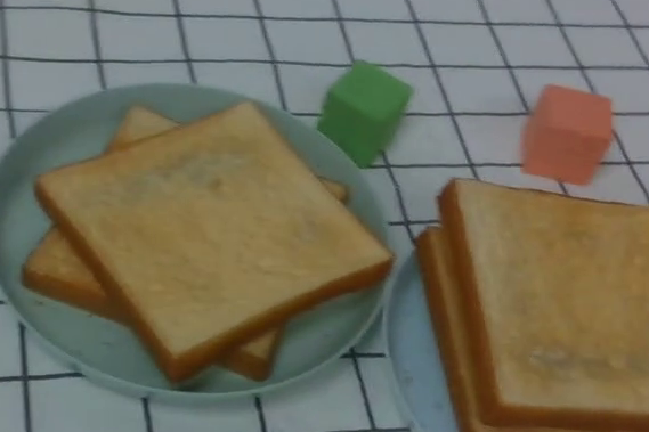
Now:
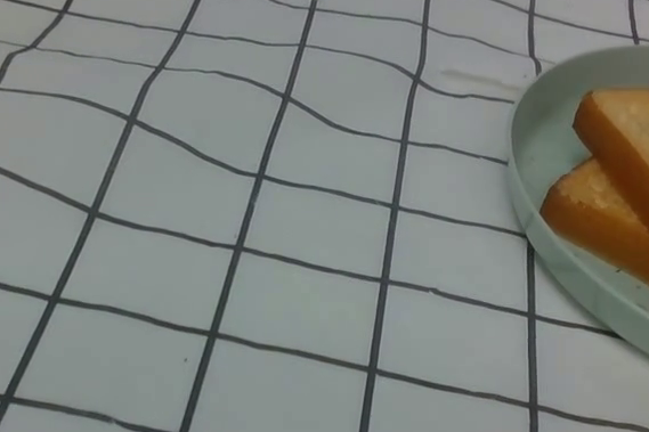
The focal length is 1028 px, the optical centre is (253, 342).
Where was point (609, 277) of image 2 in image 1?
[82, 325]
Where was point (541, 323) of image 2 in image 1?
[33, 382]
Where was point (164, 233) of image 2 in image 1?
out of view
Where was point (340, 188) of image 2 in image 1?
out of view
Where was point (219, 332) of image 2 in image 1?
out of view
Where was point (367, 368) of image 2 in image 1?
out of view
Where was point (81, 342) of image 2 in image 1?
out of view
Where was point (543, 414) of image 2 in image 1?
out of view
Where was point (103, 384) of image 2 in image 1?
out of view
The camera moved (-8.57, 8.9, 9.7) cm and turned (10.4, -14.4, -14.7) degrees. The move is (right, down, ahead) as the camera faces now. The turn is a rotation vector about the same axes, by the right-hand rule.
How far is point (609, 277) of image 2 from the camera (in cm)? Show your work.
Same point in image 1: (82, 325)
Lens distortion: small
With the camera's turn undone = (82, 325) rotated by (-10.4, 14.4, 14.7) degrees = (325, 501)
Shift in x = 325 - 609 = -284 px
Pixels from centre = 325 - 253 = 72 px
Depth = (focal length * move right - pixels from centre * move ahead) / shift = (1028 * (-8.57) - 72 * 9.7) / (-284) = (-8809.96 - 698.4) / (-284) = -9508.36 / (-284) = 33.5 cm
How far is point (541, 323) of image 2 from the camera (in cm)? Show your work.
Same point in image 1: (33, 382)
Lens distortion: small
With the camera's turn undone = (33, 382) rotated by (-10.4, 14.4, 14.7) degrees = (264, 544)
Shift in x = 264 - 541 = -277 px
Pixels from centre = 264 - 253 = 11 px
Depth = (focal length * move right - pixels from centre * move ahead) / shift = (1028 * (-8.57) - 11 * 9.7) / (-277) = (-8809.96 - 106.7) / (-277) = -8916.66 / (-277) = 32.2 cm
